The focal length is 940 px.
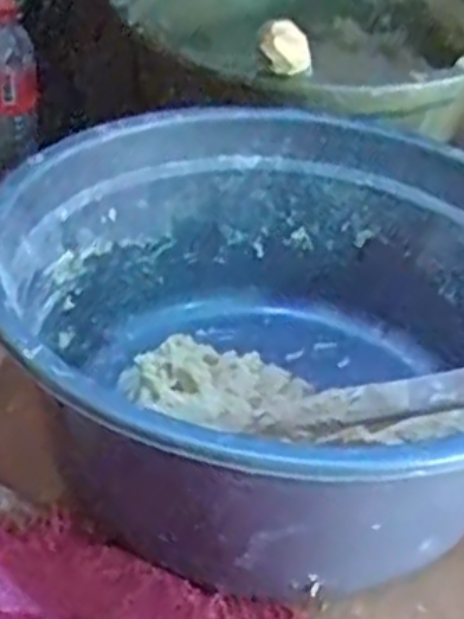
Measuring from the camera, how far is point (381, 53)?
122.1 cm

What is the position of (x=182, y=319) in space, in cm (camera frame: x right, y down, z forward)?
(-4.5, 1.0, 85.7)

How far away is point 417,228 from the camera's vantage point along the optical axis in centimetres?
80.3

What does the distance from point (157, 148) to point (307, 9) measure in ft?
1.726

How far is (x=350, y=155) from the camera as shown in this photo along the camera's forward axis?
0.812m

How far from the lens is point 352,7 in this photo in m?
1.189

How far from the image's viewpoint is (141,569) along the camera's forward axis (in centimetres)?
59.7

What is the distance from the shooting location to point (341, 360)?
2.749 ft

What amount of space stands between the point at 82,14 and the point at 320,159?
0.504 metres

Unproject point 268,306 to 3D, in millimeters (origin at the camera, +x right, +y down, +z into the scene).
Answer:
(34, -2, 863)

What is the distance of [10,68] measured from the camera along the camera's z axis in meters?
1.067

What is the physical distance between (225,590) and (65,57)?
817mm

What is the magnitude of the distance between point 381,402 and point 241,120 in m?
0.310

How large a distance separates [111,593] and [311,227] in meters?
0.393

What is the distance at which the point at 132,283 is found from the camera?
32.49 inches

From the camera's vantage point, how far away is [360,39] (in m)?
1.214

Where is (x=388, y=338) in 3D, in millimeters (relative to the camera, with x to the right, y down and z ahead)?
(139, 26, 835)

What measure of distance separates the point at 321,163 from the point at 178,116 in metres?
0.132
